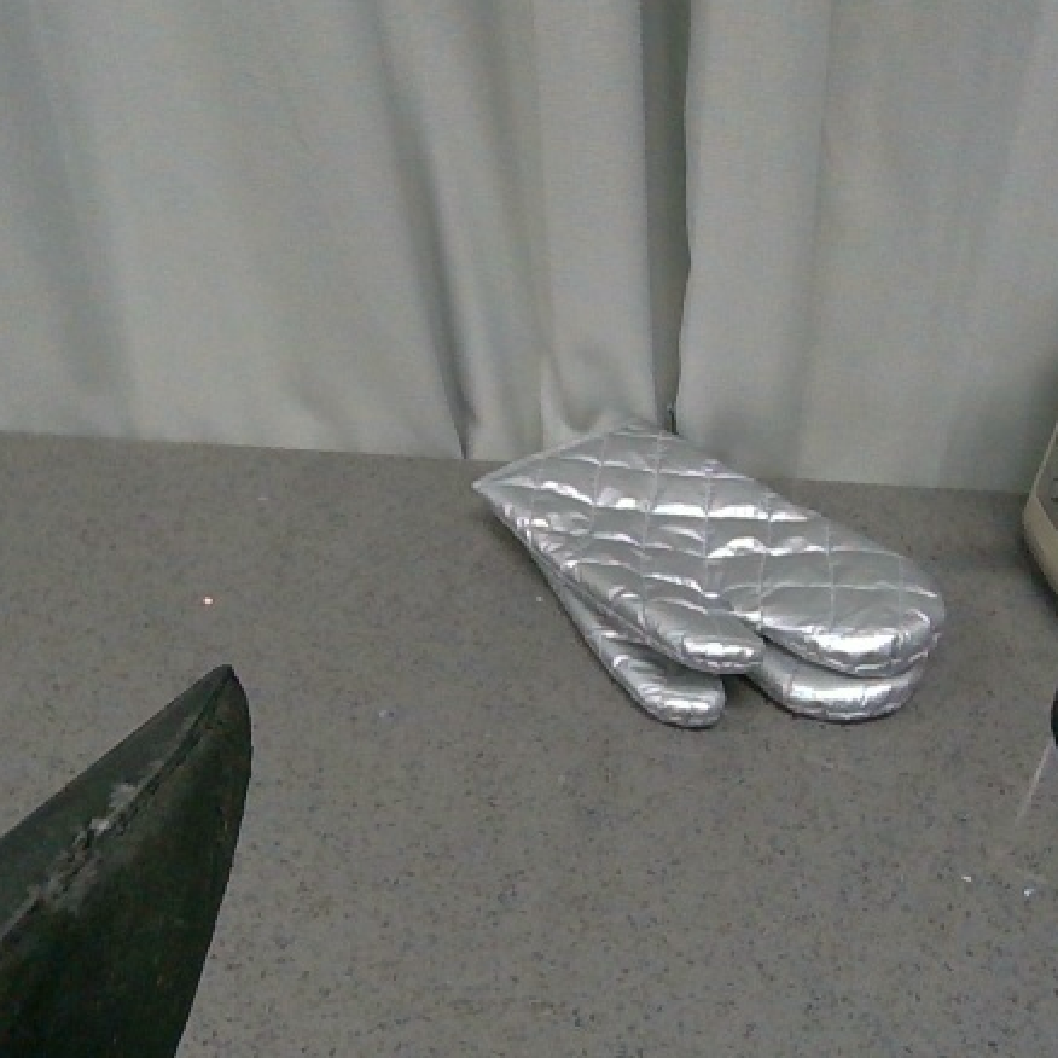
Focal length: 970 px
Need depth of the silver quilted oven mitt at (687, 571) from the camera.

54.4 centimeters, roughly.

